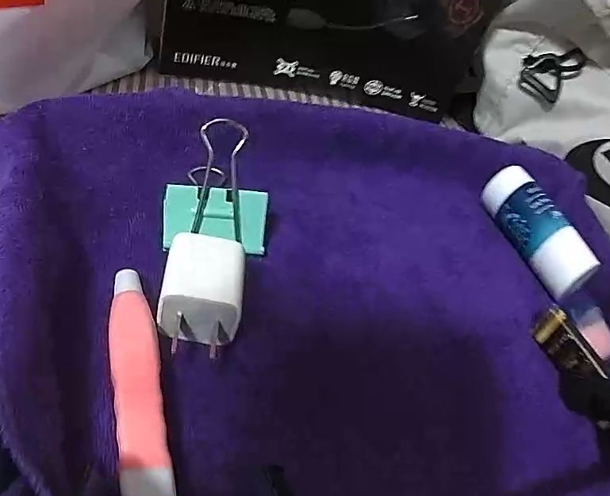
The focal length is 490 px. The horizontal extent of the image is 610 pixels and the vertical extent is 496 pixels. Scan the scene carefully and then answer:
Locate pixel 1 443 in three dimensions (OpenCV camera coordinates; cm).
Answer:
(-7.5, 4.7, 9.7)

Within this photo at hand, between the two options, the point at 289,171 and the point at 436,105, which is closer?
the point at 289,171

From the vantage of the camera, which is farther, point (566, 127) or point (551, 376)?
point (566, 127)

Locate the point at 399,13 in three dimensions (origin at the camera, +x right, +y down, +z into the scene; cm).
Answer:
(6.9, -15.4, 29.2)

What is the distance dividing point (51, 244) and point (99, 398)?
0.194ft

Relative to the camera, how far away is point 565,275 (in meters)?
0.243

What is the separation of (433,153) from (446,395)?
0.144m

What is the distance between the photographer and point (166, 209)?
189 millimetres

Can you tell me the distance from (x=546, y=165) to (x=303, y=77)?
17.3 centimetres

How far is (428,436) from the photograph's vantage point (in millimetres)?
174

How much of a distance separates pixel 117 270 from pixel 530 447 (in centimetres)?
19.1

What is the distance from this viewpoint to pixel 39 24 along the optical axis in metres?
0.190

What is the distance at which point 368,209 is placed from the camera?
0.824 feet

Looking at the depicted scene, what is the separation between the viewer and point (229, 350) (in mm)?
170

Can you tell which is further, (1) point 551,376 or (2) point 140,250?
(1) point 551,376

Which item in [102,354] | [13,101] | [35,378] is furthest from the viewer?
[13,101]

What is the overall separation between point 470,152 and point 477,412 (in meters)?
0.159

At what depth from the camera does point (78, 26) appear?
0.707 ft

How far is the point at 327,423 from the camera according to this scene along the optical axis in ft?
0.537

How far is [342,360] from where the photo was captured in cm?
18.4

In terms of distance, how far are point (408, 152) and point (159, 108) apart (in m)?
0.138

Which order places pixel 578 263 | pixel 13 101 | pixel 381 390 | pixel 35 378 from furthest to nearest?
pixel 578 263 → pixel 13 101 → pixel 381 390 → pixel 35 378

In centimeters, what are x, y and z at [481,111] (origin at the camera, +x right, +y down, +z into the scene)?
(14.7, -11.4, 37.1)
